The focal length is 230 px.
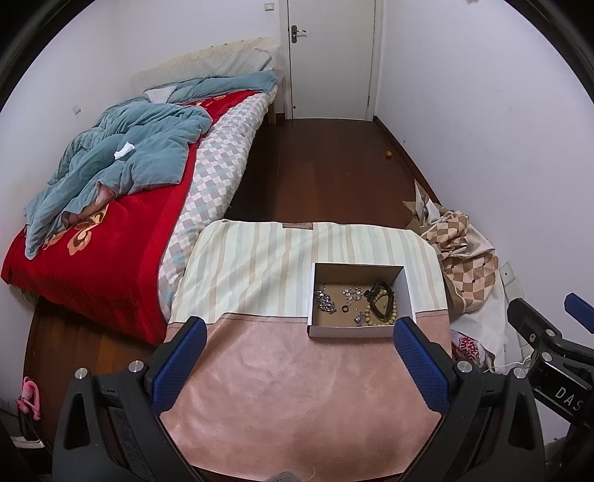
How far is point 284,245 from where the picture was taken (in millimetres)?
511

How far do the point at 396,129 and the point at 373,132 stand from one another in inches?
12.26

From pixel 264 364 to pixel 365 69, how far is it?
241.9 cm

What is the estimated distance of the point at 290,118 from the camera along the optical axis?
2090 millimetres

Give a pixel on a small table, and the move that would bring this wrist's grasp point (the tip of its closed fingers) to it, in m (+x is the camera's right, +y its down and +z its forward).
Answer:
(297, 389), offset (-0.002, 0.200, 0.205)

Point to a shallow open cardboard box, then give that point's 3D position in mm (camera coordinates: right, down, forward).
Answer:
(358, 332), at (100, 135, 356)

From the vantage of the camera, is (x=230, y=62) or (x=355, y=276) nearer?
(x=355, y=276)

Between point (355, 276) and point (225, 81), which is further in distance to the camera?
point (225, 81)

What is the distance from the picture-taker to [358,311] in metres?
0.42

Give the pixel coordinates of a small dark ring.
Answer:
[345,308]

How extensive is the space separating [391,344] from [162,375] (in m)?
0.41

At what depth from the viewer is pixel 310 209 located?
1.25 m

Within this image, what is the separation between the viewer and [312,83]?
1.77 metres

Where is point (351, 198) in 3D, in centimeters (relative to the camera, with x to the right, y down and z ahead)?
(30.8, -31.2, 130.0)

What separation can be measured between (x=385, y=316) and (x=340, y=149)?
1579mm

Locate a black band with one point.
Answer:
(381, 291)

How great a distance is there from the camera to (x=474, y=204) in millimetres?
843

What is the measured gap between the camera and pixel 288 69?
1.64 meters

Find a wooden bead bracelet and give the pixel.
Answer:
(382, 310)

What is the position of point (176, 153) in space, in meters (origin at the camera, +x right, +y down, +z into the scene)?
(-0.407, -0.327, 0.631)

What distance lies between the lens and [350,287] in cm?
45.3
